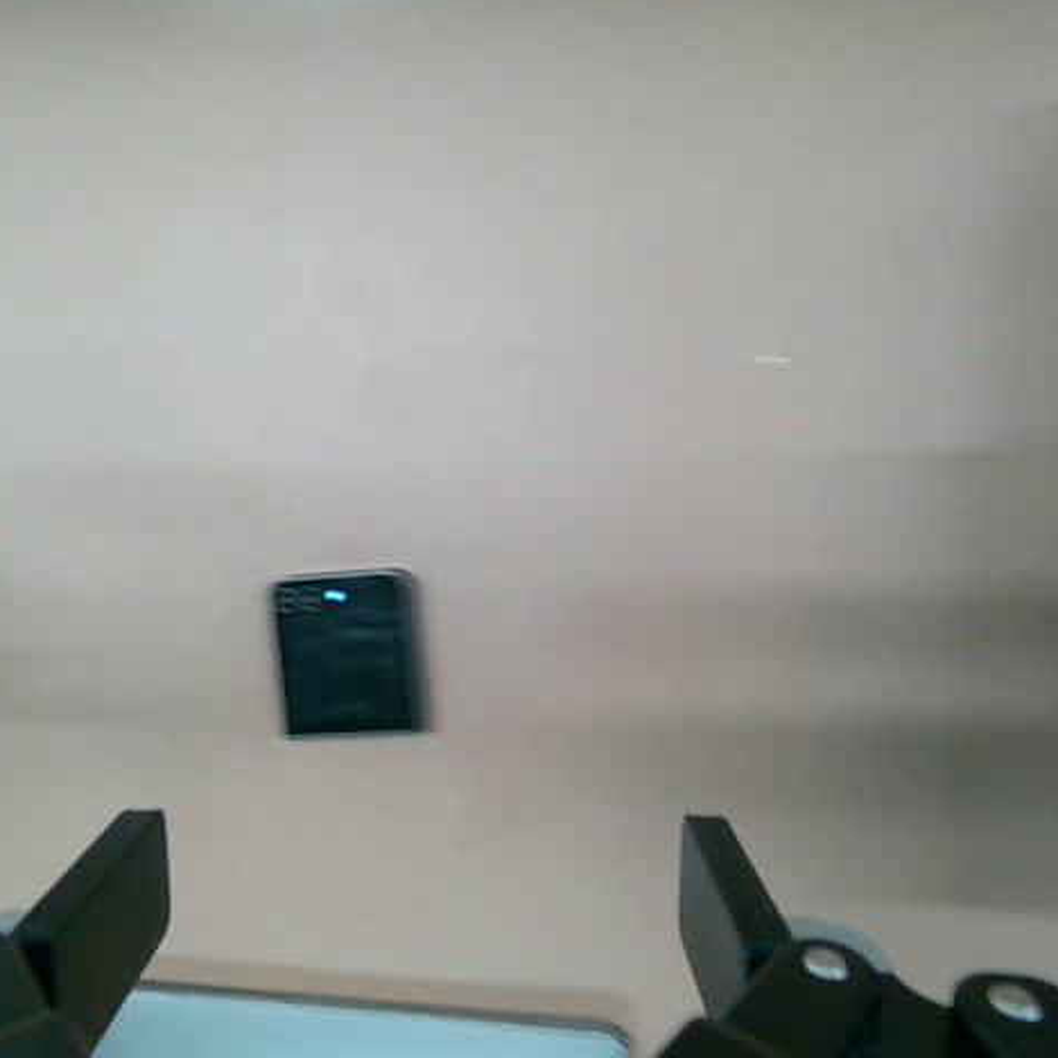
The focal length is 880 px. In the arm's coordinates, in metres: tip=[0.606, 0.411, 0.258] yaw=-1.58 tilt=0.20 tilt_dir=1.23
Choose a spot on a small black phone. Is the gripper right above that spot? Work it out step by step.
Small black phone: pixel (344, 627)
Where the gripper would land: (565, 613)
Error right in the image ≈ -0.113 m
Error up in the image ≈ -0.009 m
Image right, in the arm's axes = (cos(yaw), sin(yaw)) = (cos(-1.58), sin(-1.58)) = (-0.009, -1.000)
Image up, in the arm's axes = (-sin(yaw), cos(yaw)) = (1.000, -0.009)
Move = error right * image right + error up * image up = -0.113 * (-0.009, -1.000) + (-0.009) * (1.000, -0.009) = (-0.008, 0.113) m
Goal = tip + move = (0.606, 0.411) + (-0.008, 0.113) = (0.598, 0.524) m
Length of the move = sqrt((-0.008)^2 + 0.113^2) = 0.113 m
Lined up (within 0.02 m)? 0.113 >= 0.02, so no
